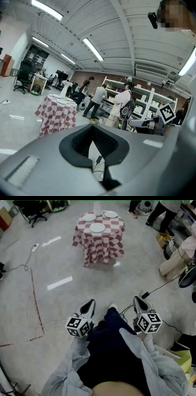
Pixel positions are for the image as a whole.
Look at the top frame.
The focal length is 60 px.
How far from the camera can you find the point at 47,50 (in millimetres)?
2653

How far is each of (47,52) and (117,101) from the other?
6.203 meters

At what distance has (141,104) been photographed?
205.7cm

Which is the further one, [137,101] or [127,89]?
[137,101]

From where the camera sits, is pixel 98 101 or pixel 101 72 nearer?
pixel 98 101

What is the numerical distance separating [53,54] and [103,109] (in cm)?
549.5

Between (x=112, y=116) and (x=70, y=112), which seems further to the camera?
(x=112, y=116)

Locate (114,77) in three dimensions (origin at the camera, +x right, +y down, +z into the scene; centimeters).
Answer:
(97.6, -120.2, 320.7)

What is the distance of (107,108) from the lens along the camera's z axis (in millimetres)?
2235

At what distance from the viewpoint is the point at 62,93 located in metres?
0.897

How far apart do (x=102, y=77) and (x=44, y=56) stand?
200.71 inches

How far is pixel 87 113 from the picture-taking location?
2.197 meters

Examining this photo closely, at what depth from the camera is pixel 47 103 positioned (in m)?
0.609

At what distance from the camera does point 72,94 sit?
10.453ft

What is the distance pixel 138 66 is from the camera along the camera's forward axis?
5.933ft

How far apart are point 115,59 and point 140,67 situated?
3.983 ft

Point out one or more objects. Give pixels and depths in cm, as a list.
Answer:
- table [56,115]: 61.1 cm

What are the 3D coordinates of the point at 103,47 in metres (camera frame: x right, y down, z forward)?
(0.271, -2.085, 1.903)
